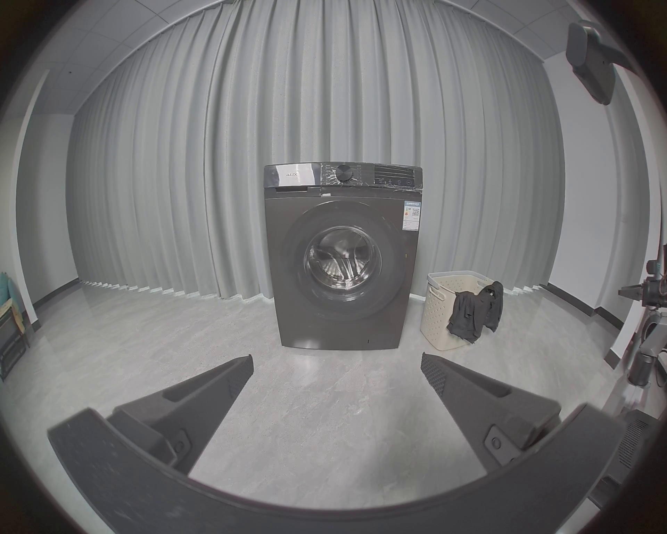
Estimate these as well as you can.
- Distance, the surface at 166,290 to the surface at 249,145 (millimeters)? Reply in plain English.
- The 3D distance between the surface at 166,290 and the surface at 249,145 comes to 1474 mm.
- quick check: the surface at 324,167 or the surface at 453,171 closer to cam? Reply in plain English.
- The nearer to the camera, of the surface at 324,167 and the surface at 453,171, is the surface at 324,167.
- In terms of distance to the camera, which is greater: the surface at 445,335 or the surface at 467,246? Reply in plain English.
- Ranking the surface at 445,335 and the surface at 467,246 by depth, the farther comes out as the surface at 467,246.
- Looking at this photo, what's the depth of the surface at 166,290 (millimeters)? Reply in plain English.
- Along the camera's viewing axis, the surface at 166,290 is 1318 mm out.
- Estimate, in the real 3D scene, the distance from the surface at 445,335 to the surface at 467,246. Give it in millimeters. Reply in plain English.
- The vector from the surface at 445,335 to the surface at 467,246 has a length of 841 mm.
- Between the surface at 324,167 and the surface at 453,171, what's the distance (millimeters)? Reply in plain English.
- distance from the surface at 324,167 to the surface at 453,171 is roughly 1056 mm
